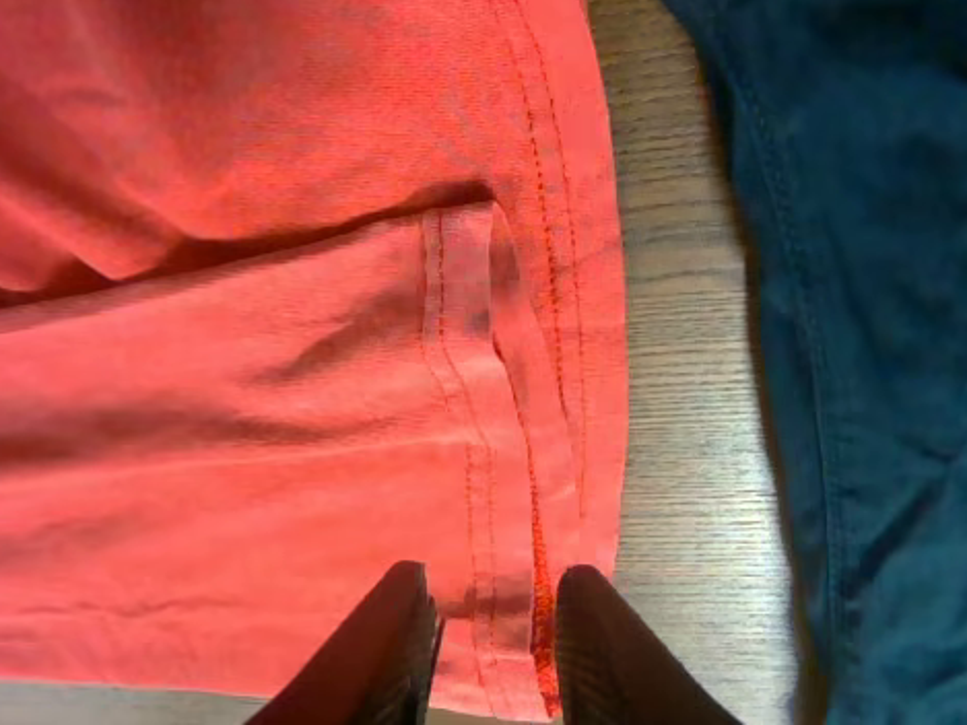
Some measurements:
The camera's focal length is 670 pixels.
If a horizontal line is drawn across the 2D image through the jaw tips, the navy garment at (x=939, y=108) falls above it.
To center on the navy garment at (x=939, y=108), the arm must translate right.
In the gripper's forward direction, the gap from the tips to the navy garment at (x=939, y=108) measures 73 mm.
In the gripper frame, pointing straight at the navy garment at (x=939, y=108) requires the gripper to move up.
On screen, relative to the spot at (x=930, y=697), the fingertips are higher.
